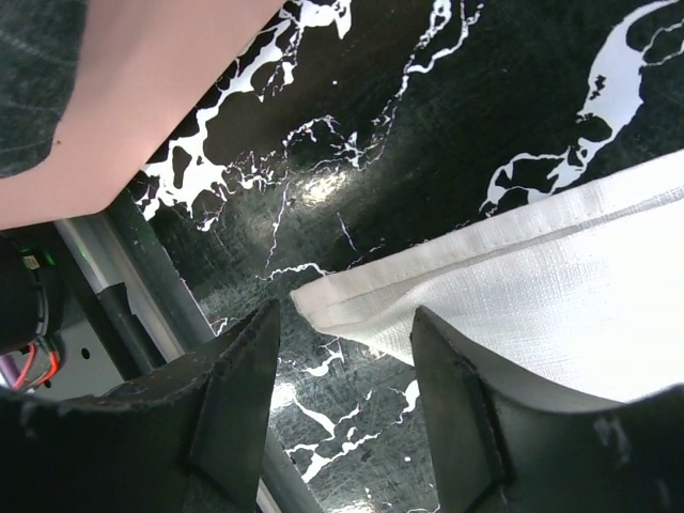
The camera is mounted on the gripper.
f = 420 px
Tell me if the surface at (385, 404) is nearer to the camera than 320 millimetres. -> Yes.
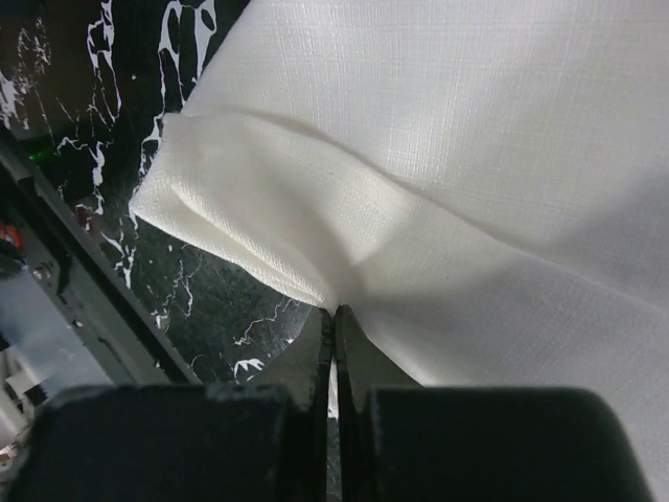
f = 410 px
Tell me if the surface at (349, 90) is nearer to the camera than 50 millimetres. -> No.
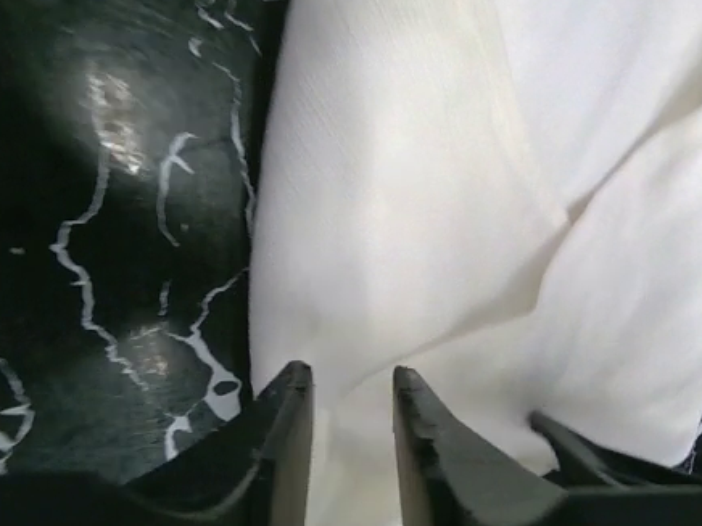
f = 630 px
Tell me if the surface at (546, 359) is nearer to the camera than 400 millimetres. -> Yes.
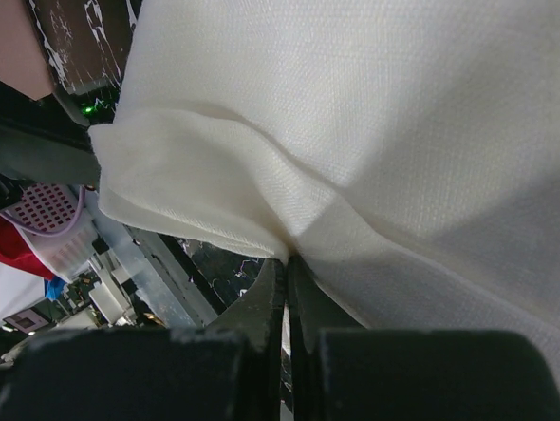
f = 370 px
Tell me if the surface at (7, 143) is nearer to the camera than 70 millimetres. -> No.
